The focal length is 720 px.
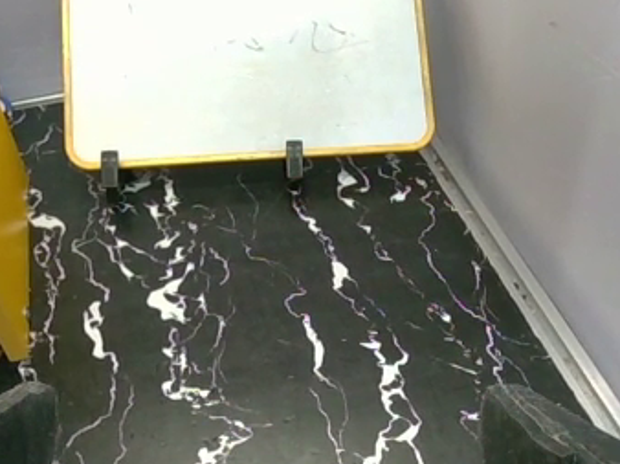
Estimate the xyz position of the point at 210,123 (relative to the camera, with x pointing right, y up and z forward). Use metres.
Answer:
(-0.081, 0.086, 0.598)

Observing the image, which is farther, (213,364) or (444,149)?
(444,149)

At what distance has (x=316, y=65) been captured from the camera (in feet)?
2.011

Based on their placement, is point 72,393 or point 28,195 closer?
point 72,393

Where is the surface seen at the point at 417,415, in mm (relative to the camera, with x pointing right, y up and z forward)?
(66, -113, 437)

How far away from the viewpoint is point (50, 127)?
2.202 ft

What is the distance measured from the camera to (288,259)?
0.541 metres

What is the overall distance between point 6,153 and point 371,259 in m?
0.288

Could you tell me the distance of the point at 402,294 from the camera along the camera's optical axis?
512mm

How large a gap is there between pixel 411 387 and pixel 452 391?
25mm

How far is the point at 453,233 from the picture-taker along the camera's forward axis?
0.558 metres

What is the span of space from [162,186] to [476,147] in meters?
0.266

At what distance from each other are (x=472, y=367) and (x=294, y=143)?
0.231m

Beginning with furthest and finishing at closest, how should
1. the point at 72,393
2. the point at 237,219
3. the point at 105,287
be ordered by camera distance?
the point at 237,219
the point at 105,287
the point at 72,393

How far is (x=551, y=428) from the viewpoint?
4.36 inches

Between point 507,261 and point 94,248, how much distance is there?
0.312 meters

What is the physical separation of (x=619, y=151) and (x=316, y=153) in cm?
23.8

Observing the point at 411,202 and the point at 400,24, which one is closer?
the point at 411,202

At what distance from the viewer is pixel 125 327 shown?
0.494 metres

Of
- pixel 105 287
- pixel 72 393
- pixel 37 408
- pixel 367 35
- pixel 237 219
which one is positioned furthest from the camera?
pixel 367 35

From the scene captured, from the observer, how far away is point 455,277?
1.715 ft

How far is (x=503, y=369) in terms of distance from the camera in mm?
461

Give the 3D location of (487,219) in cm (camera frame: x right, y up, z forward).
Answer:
(14.0, 0.9, 57.6)
